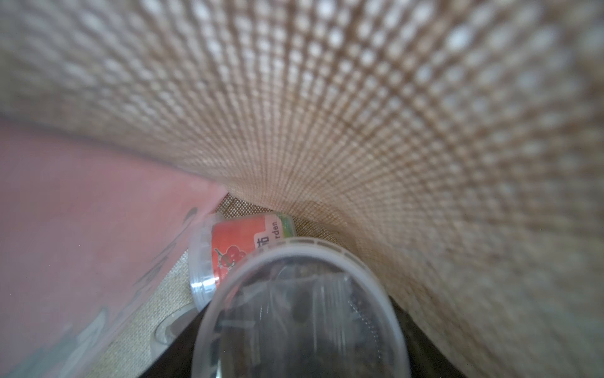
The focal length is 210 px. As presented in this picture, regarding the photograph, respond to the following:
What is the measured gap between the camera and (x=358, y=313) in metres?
0.072

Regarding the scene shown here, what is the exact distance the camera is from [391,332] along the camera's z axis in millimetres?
68

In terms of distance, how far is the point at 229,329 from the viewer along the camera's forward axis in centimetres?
7.0

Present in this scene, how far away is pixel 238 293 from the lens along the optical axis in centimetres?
7.3

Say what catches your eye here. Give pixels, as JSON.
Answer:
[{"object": "red-labelled jar", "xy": [235, 252]}, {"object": "clear-lidded cup", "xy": [300, 314]}]

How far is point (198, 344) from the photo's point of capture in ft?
0.211
